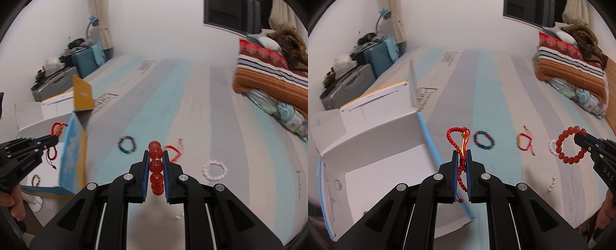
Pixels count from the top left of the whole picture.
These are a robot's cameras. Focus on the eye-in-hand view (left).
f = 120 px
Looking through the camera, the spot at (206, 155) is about 33.3 centimeters away.
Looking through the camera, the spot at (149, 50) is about 102.6 centimeters away.
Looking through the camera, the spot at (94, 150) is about 34.0 centimeters away.
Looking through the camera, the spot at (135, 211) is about 22.1 centimeters away.
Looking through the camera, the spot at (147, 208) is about 22.9 centimeters away.
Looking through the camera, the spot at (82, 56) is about 79.8 centimeters away.
